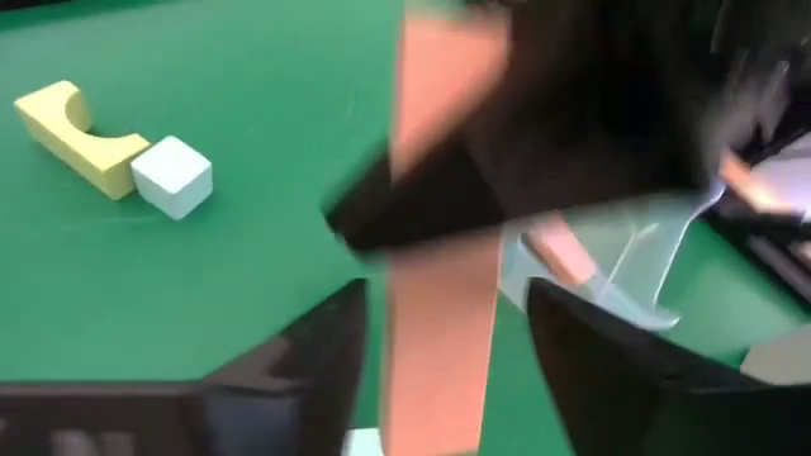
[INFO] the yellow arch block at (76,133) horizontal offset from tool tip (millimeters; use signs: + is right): -183
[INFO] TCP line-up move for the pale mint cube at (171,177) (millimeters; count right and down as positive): -137, -8
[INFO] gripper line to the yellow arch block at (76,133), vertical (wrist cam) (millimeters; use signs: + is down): -32
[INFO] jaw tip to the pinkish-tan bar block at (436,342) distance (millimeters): 14
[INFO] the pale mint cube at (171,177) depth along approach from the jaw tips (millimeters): 118
